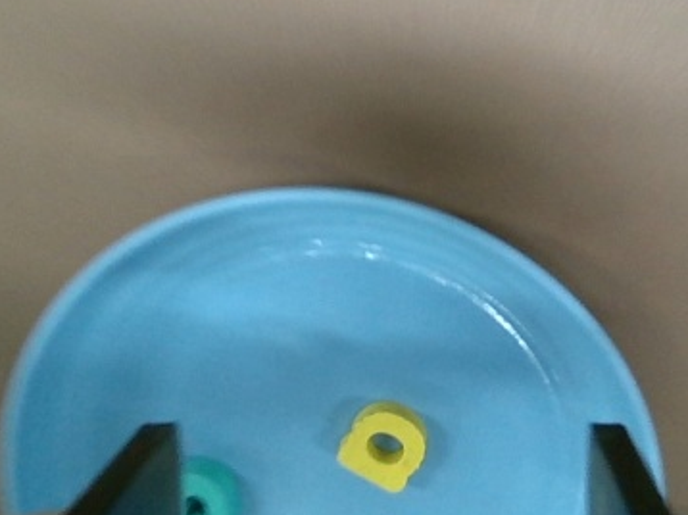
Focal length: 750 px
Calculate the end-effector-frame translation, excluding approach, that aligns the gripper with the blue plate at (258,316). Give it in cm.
4.3 cm left / 0.9 cm up
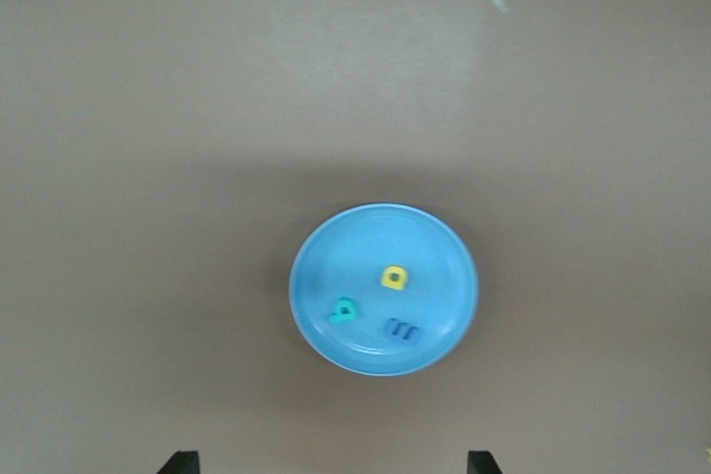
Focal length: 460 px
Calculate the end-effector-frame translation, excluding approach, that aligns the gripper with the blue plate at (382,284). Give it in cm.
3.0 cm right / 3.4 cm up
